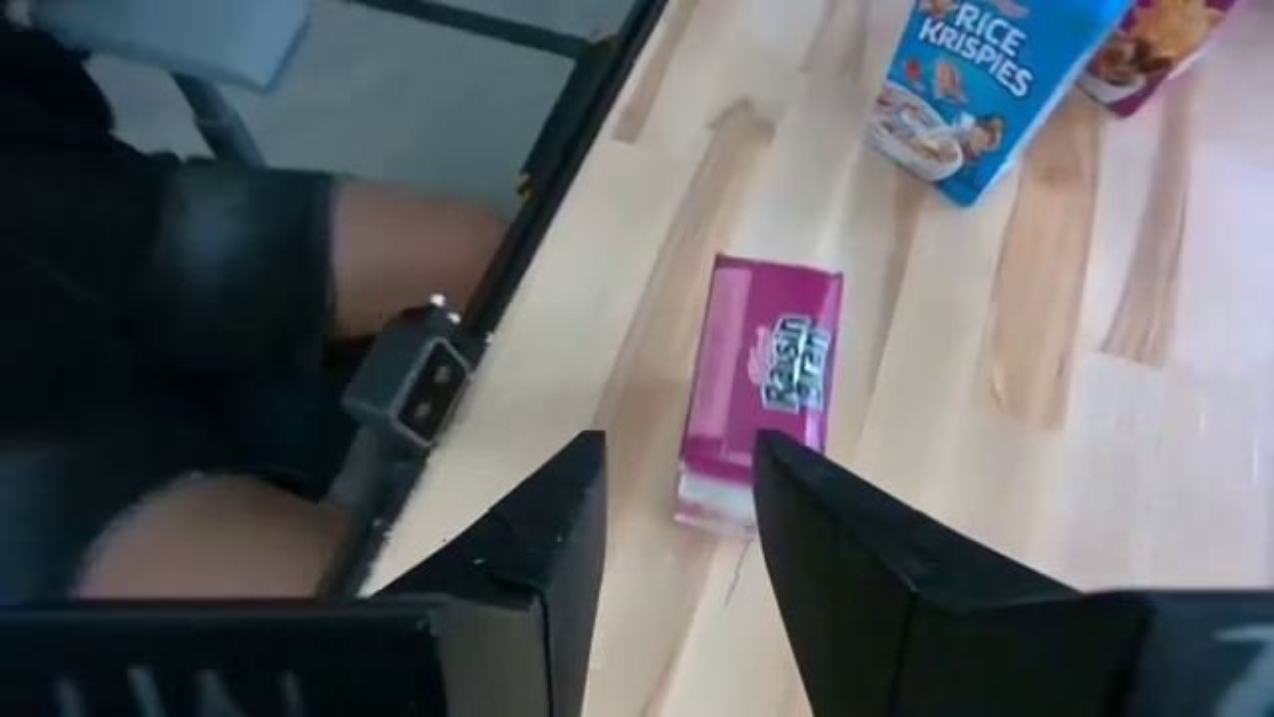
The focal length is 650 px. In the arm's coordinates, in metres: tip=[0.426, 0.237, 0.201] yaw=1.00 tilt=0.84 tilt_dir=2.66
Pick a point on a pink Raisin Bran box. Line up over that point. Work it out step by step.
Pink Raisin Bran box: pixel (767, 339)
Where the gripper would land: (700, 601)
Offset right in the picture: about 0.022 m
Offset up in the picture: about 0.058 m
Picture right, in the arm's axes = (cos(yaw), sin(yaw)) = (cos(1.00), sin(1.00)) = (0.540, 0.841)
Picture up, in the arm's axes = (-sin(yaw), cos(yaw)) = (-0.841, 0.540)
Move = offset right * picture right + offset up * picture up = 0.022 * (0.540, 0.841) + 0.058 * (-0.841, 0.540) = (-0.037, 0.050) m
Goal = tip + move = (0.426, 0.237) + (-0.037, 0.050) = (0.389, 0.287) m
Distance to move = sqrt((-0.037)^2 + 0.050^2) = 0.062 m
Lined up already (within 0.02 m)? 0.062 >= 0.02, so no
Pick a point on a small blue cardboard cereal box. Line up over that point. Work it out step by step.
Small blue cardboard cereal box: pixel (992, 52)
Where the gripper would land: (700, 601)
Offset right in the picture: about 0.136 m
Offset up in the picture: about 0.213 m
Picture right, in the arm's axes = (cos(yaw), sin(yaw)) = (cos(1.00), sin(1.00)) = (0.540, 0.841)
Picture up, in the arm's axes = (-sin(yaw), cos(yaw)) = (-0.841, 0.540)
Move = offset right * picture right + offset up * picture up = 0.136 * (0.540, 0.841) + 0.213 * (-0.841, 0.540) = (-0.106, 0.229) m
Goal = tip + move = (0.426, 0.237) + (-0.106, 0.229) = (0.320, 0.466) m
Distance to move = sqrt((-0.106)^2 + 0.229^2) = 0.252 m
Lined up already (within 0.02 m)? 0.252 >= 0.02, so no
